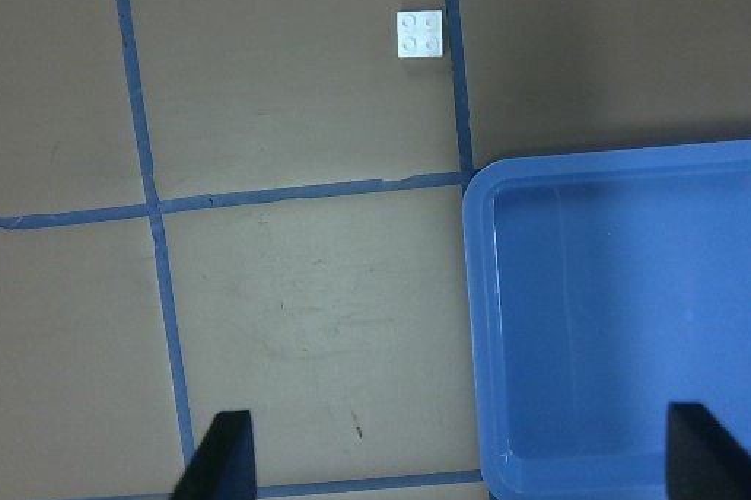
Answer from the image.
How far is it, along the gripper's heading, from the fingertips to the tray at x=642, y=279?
Around 0.347 meters to go.
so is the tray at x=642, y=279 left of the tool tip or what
No.
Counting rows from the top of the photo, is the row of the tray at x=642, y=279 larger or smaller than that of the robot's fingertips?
The row number is smaller for the tray at x=642, y=279.
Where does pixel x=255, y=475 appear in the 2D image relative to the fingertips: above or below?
Pixel x=255, y=475 appears below the fingertips in the 2D image.
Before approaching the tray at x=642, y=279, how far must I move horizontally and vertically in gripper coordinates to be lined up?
Go 0.166 meters right and 0.057 meters down.
